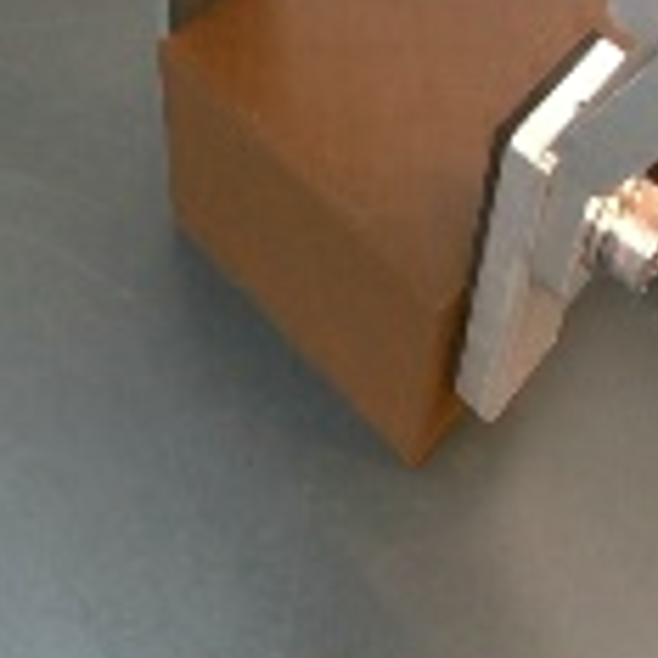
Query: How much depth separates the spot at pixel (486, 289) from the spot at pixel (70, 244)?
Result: approximately 1.2 inches
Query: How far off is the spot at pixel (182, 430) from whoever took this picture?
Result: approximately 5.7 inches
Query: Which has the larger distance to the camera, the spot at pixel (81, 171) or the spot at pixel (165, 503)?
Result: the spot at pixel (81, 171)
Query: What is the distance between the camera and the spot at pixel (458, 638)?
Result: approximately 5.1 inches
